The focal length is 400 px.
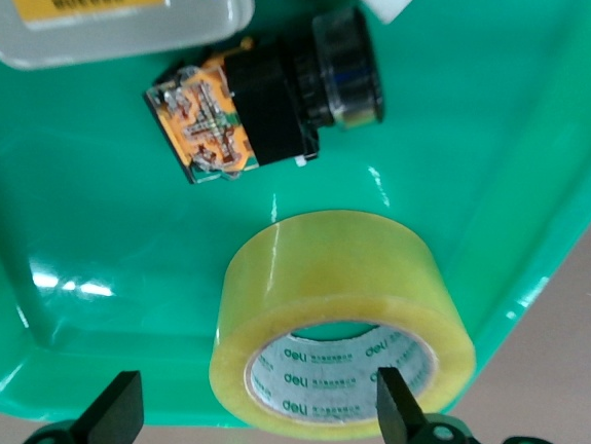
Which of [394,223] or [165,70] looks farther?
[394,223]

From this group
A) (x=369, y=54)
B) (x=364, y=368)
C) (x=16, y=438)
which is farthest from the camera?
(x=16, y=438)

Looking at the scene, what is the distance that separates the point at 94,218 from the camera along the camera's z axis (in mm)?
167

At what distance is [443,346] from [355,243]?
0.05 meters

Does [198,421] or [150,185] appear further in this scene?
[198,421]

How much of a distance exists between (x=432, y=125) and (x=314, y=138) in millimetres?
50

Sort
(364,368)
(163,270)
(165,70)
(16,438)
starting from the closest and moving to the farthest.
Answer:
(165,70) < (163,270) < (364,368) < (16,438)

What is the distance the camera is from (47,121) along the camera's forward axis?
13.8cm

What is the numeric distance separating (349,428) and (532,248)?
0.399ft

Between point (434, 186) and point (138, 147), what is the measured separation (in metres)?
0.12

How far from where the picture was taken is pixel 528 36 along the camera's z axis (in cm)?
12.8

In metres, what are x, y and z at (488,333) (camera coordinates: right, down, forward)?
(0.090, 0.052, 0.187)

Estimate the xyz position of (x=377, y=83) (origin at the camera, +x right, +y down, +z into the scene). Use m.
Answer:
(0.022, -0.037, 0.108)

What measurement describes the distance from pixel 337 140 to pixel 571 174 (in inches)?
3.22

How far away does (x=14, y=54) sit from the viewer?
80 millimetres

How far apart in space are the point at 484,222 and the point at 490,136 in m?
0.04

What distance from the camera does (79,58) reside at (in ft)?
0.27

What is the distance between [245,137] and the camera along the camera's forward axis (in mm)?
118

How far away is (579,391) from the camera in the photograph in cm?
27.7

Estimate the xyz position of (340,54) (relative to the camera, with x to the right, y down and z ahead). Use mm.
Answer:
(12, -44, 104)

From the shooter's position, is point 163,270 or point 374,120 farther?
point 163,270

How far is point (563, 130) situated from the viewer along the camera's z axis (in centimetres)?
13.8

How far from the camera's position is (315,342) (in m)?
0.23
